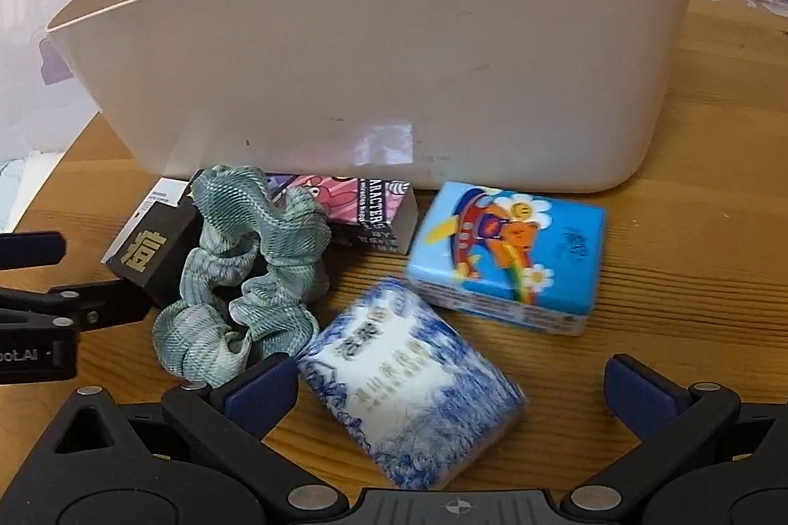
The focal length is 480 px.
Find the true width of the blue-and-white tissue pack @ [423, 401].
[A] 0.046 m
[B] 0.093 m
A
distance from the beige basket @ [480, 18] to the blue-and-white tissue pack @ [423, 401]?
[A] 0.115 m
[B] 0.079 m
A
